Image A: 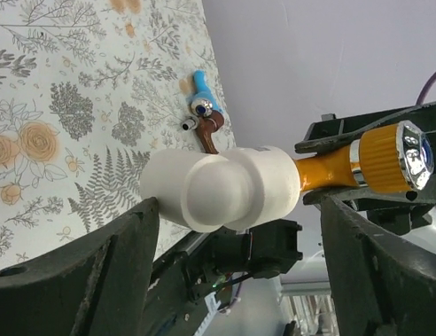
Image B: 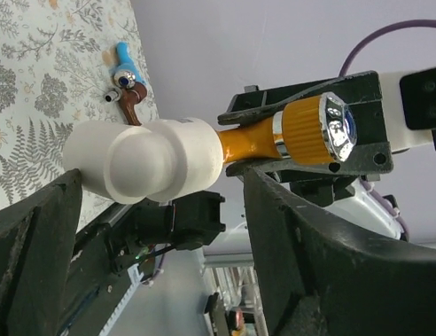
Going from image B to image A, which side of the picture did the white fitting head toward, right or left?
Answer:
Right
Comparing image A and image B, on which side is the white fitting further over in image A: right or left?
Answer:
Right
